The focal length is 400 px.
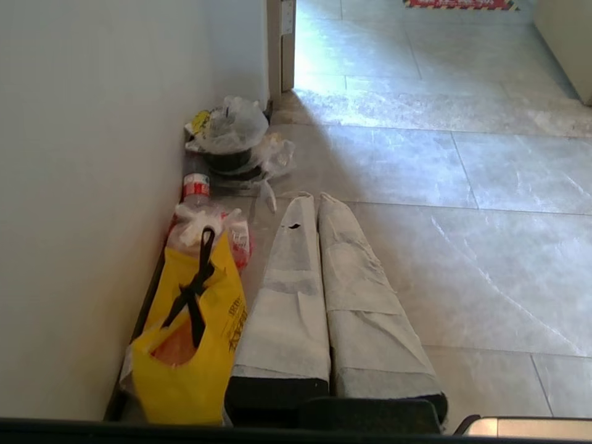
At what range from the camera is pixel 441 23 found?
2109mm

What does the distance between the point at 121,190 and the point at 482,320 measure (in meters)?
0.778

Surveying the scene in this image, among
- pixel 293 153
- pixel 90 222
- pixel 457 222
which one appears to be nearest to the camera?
pixel 90 222

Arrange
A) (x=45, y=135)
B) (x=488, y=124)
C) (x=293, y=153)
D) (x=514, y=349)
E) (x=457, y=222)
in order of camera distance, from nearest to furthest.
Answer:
(x=45, y=135) < (x=514, y=349) < (x=457, y=222) < (x=293, y=153) < (x=488, y=124)

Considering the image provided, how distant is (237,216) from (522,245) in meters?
0.717

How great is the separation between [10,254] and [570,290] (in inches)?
42.33

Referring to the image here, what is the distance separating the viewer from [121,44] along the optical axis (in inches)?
26.09

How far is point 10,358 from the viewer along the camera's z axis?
439 mm

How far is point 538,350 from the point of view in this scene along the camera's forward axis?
0.827 meters

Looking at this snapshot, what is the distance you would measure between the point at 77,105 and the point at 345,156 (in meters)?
0.853

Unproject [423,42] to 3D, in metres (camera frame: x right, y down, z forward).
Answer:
(0.593, -0.841, 1.917)

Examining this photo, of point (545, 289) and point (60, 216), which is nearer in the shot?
point (60, 216)

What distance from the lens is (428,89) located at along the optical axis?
1589 millimetres

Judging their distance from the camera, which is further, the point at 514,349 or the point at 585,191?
the point at 585,191

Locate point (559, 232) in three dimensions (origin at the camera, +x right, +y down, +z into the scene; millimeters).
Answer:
(679, 29, 1064)

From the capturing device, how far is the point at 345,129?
1373 mm

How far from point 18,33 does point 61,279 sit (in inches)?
12.01

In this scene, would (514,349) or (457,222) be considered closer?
(514,349)

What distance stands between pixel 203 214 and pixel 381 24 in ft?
5.554

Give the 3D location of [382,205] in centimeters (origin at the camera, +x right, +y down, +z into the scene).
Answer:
(23.3, -4.4, 111.6)

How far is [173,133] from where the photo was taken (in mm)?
947

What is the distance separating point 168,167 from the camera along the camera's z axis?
92.2 centimetres

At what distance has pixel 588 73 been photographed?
1515mm
